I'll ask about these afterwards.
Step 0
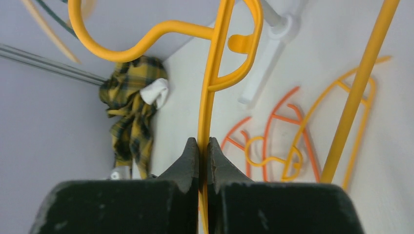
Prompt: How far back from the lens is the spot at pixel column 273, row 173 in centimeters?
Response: 40.0

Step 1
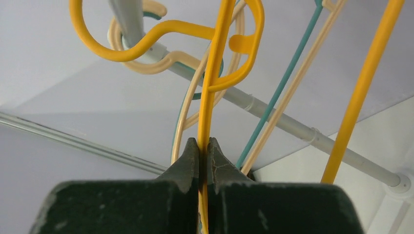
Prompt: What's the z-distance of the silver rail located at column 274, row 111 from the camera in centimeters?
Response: 28.8

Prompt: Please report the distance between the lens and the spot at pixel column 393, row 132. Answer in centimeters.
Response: 45.3

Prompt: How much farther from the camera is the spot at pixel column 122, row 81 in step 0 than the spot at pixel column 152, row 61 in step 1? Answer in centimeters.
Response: 48.7

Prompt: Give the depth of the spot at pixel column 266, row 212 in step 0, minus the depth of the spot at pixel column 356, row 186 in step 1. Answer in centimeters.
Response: -44.3

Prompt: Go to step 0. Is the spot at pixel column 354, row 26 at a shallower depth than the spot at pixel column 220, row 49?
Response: No

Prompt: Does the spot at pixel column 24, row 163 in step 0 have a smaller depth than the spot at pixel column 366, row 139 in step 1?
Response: No

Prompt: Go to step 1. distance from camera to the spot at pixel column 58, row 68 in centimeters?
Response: 54.1

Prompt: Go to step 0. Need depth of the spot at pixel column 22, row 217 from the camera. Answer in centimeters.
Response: 59.7

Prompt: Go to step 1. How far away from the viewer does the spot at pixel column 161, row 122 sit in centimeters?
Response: 66.5

